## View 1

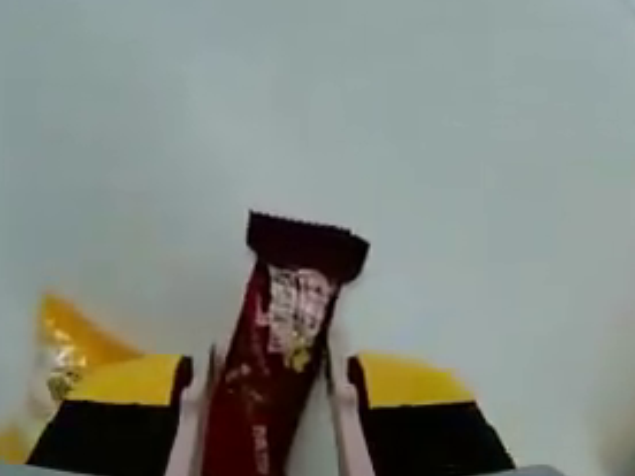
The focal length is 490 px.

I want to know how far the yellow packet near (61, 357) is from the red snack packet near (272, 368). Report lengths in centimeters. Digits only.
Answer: 6.1
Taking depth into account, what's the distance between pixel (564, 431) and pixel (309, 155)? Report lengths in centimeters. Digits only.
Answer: 13.5
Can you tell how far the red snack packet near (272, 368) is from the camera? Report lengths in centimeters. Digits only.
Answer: 13.6
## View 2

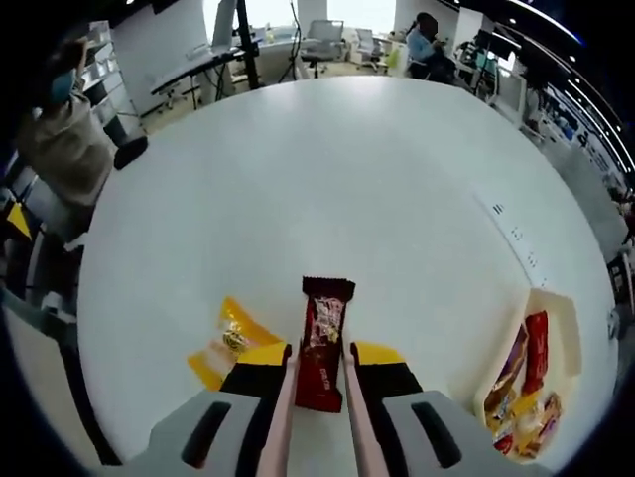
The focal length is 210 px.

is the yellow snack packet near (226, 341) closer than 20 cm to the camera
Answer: yep
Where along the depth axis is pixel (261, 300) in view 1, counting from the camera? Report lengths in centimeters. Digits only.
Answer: 14.3
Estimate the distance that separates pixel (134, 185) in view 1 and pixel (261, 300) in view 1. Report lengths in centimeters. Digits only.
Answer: 6.4
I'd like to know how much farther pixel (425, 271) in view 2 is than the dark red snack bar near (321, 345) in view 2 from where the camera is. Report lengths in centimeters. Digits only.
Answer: 3.7
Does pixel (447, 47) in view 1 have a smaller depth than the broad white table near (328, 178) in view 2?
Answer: yep
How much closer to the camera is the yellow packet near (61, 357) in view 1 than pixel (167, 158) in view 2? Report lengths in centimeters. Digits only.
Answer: 12.9
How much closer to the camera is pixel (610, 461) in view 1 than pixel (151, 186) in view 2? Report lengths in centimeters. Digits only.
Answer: 8.3
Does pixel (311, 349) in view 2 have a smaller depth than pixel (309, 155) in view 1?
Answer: yep
